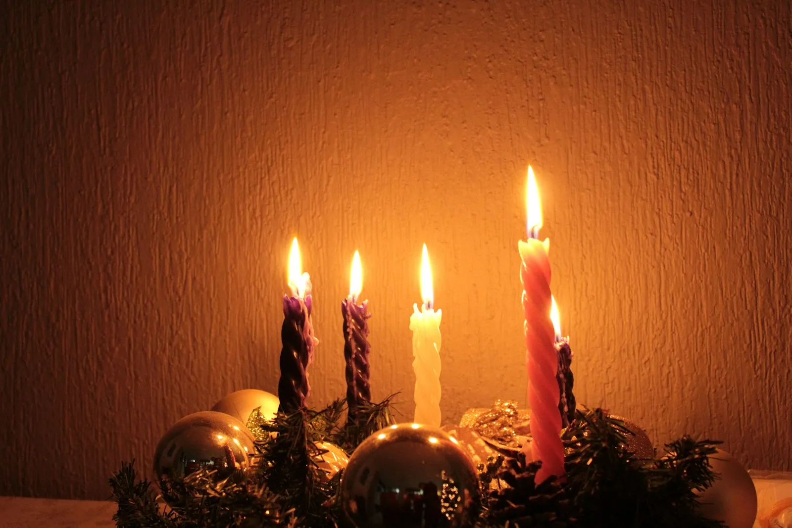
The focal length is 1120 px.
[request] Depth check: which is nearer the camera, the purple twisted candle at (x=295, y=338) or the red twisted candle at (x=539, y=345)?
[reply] the red twisted candle
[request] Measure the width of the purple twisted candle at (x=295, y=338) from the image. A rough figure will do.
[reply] 2 centimetres
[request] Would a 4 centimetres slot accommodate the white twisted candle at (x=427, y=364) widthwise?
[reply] yes
